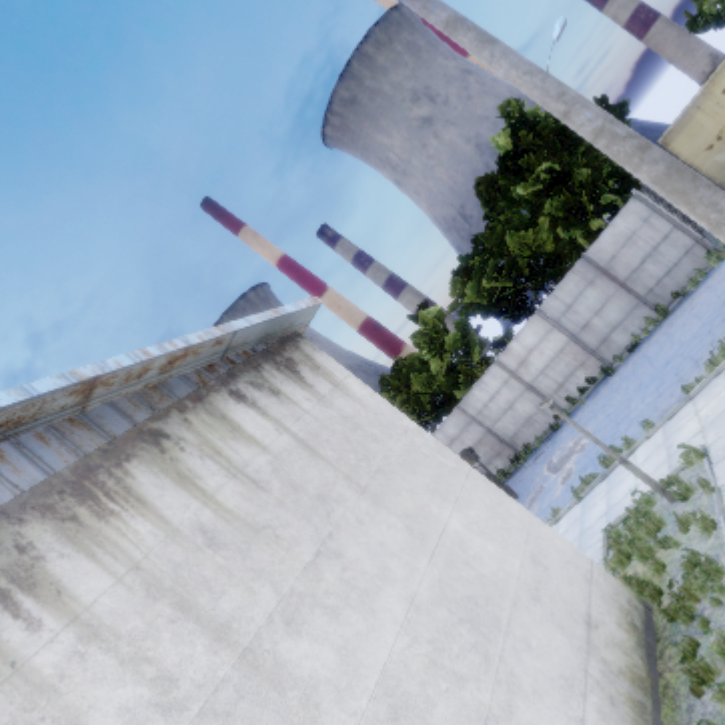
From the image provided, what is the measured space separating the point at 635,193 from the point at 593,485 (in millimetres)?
12112

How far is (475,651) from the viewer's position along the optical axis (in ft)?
25.9

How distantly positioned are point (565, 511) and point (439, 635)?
11.7 m

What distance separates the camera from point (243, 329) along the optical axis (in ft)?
32.0

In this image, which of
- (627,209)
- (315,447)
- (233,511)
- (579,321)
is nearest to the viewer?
(233,511)

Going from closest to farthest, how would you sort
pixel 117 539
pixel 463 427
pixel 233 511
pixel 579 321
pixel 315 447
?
1. pixel 117 539
2. pixel 233 511
3. pixel 315 447
4. pixel 579 321
5. pixel 463 427

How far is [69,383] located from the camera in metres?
6.85

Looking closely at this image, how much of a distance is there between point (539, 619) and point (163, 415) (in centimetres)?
604

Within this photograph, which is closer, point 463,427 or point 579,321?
point 579,321

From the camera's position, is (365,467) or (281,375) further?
(281,375)

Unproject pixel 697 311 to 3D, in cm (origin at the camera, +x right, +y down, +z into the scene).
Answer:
(1086, -155, 2141)

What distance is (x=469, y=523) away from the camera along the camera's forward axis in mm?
10040

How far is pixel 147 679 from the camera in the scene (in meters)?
5.40

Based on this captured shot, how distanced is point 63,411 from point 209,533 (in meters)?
2.15

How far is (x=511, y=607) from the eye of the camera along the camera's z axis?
896 centimetres

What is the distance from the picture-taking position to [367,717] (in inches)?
248

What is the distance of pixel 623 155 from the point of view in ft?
24.6

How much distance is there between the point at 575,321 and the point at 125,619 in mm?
23884

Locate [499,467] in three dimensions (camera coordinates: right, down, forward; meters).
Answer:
(6.27, 4.97, 29.47)

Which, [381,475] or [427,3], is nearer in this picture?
[427,3]

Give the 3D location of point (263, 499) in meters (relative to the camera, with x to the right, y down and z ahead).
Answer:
(-1.26, 1.76, 7.95)

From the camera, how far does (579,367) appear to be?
2695 centimetres

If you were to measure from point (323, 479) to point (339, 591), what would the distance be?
1847 mm
